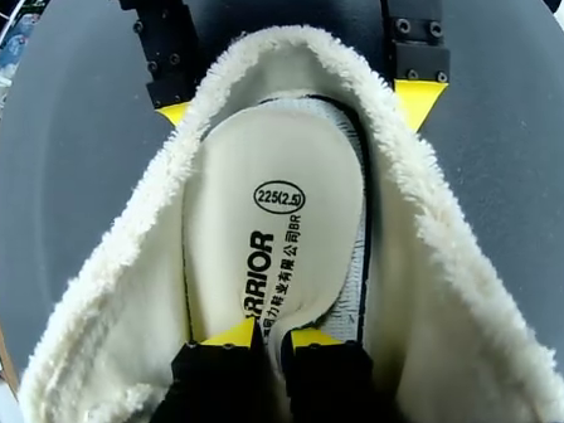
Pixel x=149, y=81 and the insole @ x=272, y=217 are 12.5 centimeters apart.
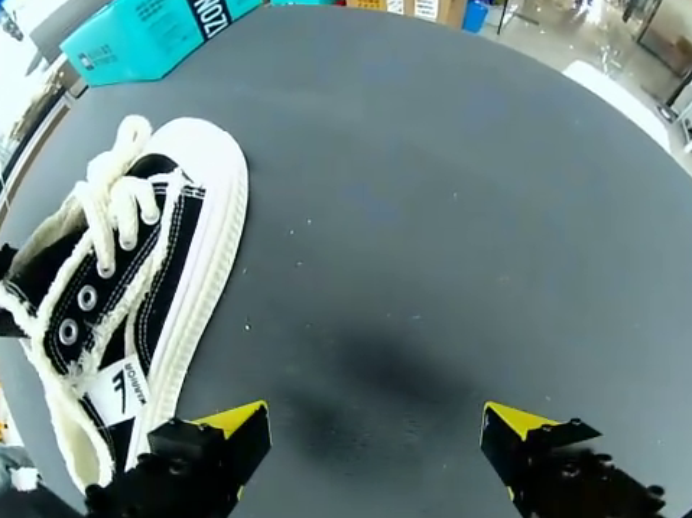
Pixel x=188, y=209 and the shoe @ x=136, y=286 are 4.9 centimeters apart.
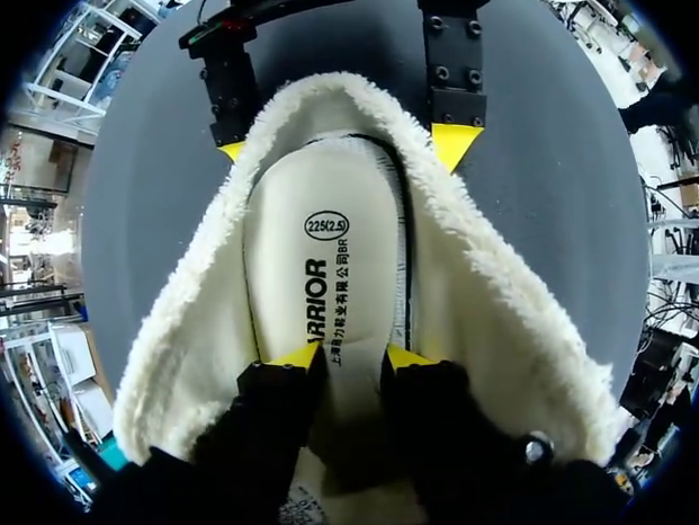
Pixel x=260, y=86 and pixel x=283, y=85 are 1.8 centimeters apart.
